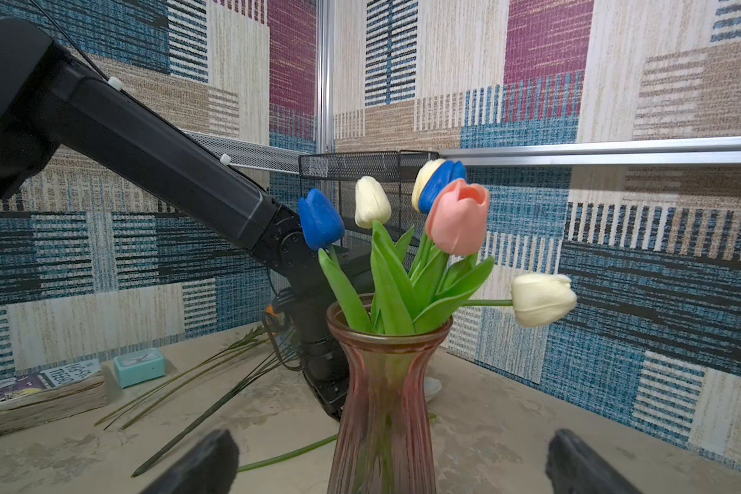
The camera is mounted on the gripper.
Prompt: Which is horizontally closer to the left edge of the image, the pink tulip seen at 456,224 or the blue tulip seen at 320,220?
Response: the blue tulip

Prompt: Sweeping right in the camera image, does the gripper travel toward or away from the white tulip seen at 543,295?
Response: toward

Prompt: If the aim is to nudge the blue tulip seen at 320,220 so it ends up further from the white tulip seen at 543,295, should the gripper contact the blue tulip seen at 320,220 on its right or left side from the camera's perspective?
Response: right

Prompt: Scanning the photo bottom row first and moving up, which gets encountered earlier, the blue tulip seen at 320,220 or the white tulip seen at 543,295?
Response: the white tulip

